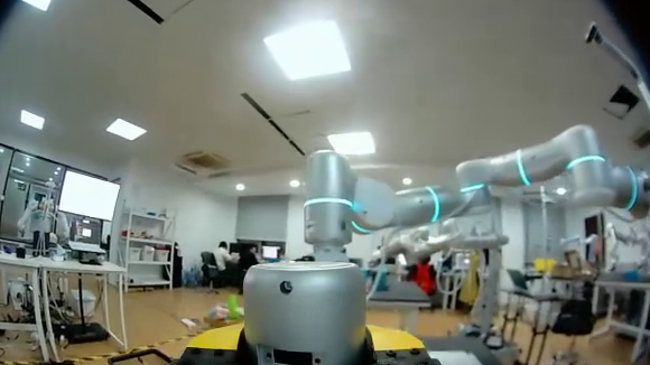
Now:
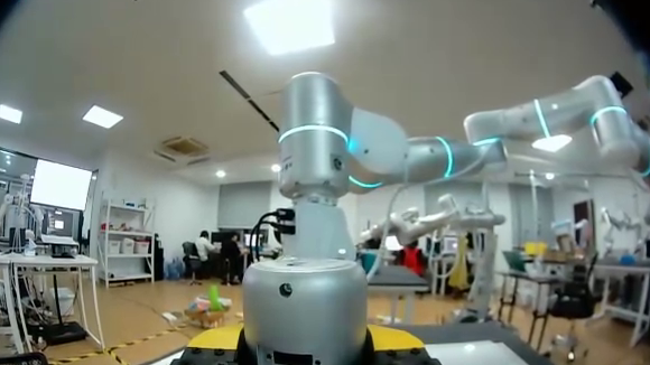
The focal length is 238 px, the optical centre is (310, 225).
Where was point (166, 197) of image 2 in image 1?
[186, 208]
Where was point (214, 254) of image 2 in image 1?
[232, 264]
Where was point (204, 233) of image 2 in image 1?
[223, 243]
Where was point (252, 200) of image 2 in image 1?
[270, 214]
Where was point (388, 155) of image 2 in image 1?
[381, 214]
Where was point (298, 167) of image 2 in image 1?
[317, 228]
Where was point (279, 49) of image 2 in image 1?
[298, 75]
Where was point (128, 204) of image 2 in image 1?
[149, 213]
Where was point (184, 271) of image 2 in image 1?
[201, 279]
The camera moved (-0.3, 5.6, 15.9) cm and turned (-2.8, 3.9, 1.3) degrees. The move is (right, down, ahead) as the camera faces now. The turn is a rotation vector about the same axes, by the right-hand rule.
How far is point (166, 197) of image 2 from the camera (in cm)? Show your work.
In image 1: (186, 208)
Lens distortion: too large to triangulate
Estimated depth ≈ 461.6 cm
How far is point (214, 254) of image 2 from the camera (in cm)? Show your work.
In image 1: (232, 264)
Lens distortion: small
With the camera's turn undone = (232, 264) rotated by (2.8, -3.9, -1.3) degrees = (215, 255)
Shift in x = 215 - 214 = 1 px, too small to triangulate
Estimated depth ≈ 523.1 cm
